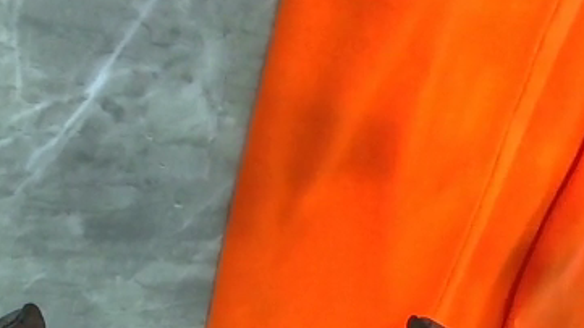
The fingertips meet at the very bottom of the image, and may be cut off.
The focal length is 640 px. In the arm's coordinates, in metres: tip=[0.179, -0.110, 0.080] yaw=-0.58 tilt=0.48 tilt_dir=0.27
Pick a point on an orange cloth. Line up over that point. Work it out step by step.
Orange cloth: at (463, 13)
Going straight down, the gripper lands at: (160, 197)
Error right in the image ≈ 0.100 m
Error up in the image ≈ 0.055 m
Image right, in the arm's axes = (cos(yaw), sin(yaw)) = (cos(-0.58), sin(-0.58)) = (0.836, -0.548)
Image up, in the arm's axes = (-sin(yaw), cos(yaw)) = (0.548, 0.836)
Move = error right × image right + error up × image up = 0.100 × (0.836, -0.548) + 0.055 × (0.548, 0.836) = (0.114, -0.009) m
Target = tip + move = (0.179, -0.110) + (0.114, -0.009) = (0.293, -0.119) m
Length of the move = √(0.114² + (-0.009)²) = 0.114 m
Already lined up (within 0.02 m)? 0.114 ≥ 0.02, so no
